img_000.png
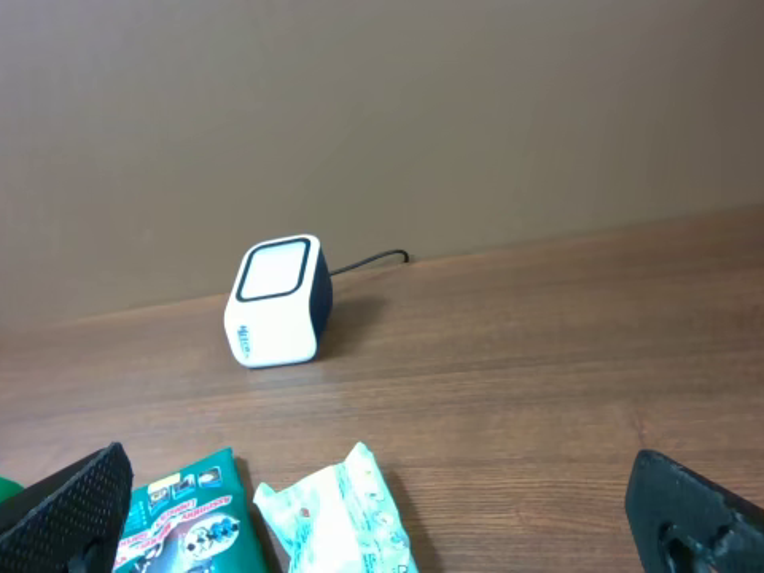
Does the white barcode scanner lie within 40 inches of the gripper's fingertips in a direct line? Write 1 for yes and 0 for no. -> 1
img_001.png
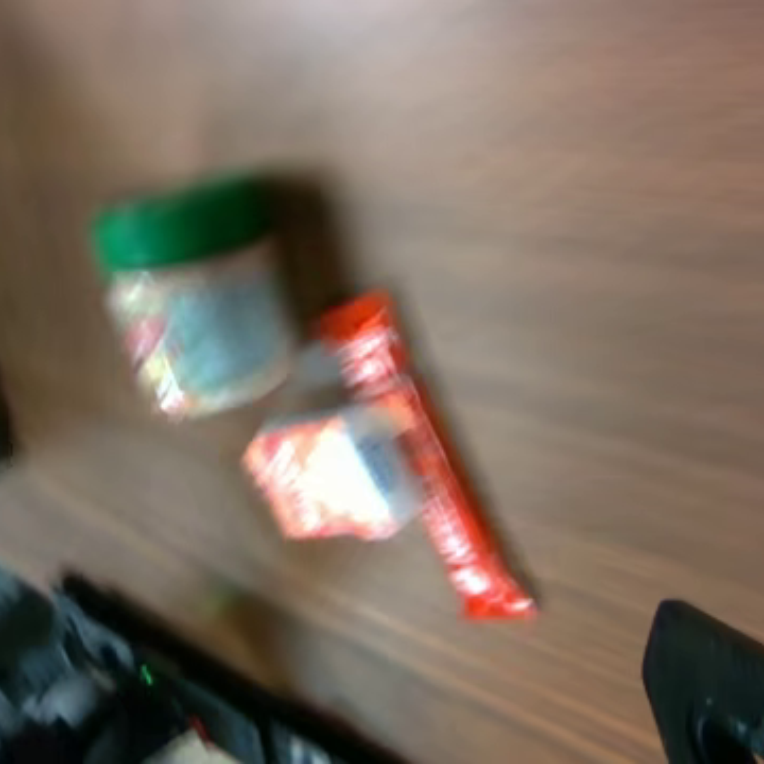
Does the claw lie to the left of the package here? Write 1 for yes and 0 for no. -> 1
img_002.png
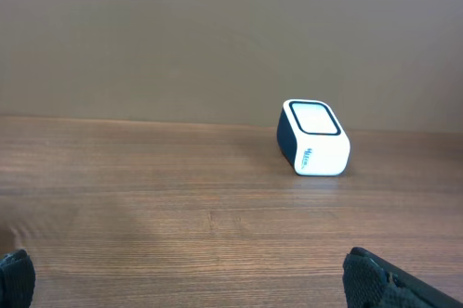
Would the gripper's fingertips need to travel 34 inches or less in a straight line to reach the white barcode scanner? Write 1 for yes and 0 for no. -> 1
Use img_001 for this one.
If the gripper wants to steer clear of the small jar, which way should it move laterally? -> right
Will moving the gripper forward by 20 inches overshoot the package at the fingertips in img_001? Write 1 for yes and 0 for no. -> 1
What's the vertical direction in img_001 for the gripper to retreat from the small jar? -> down
